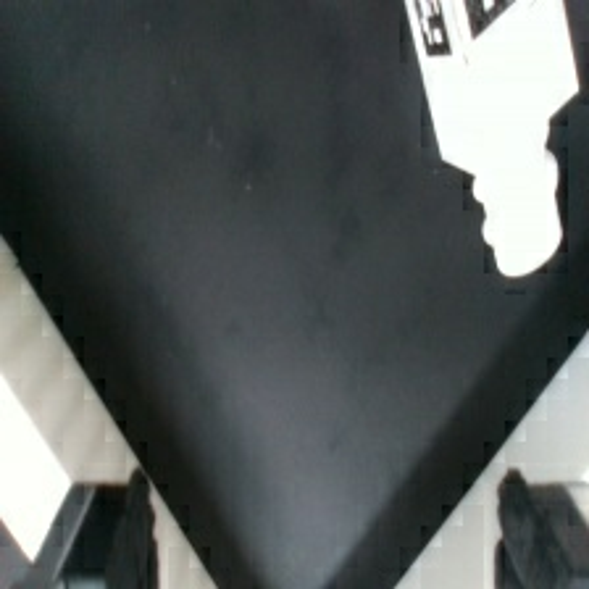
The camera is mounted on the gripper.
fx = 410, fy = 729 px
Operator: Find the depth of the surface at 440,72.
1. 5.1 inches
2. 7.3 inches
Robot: 1
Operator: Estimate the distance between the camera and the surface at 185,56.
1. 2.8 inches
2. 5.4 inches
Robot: 2
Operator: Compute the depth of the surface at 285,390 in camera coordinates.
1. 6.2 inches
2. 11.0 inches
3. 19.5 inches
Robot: 1
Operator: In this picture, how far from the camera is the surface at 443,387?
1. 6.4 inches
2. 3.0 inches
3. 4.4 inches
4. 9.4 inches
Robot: 1
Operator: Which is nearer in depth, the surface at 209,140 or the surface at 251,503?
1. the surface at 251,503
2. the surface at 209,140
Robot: 2
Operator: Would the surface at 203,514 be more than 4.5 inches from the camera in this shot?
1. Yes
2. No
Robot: 1
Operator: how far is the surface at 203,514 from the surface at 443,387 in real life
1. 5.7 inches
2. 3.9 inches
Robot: 2
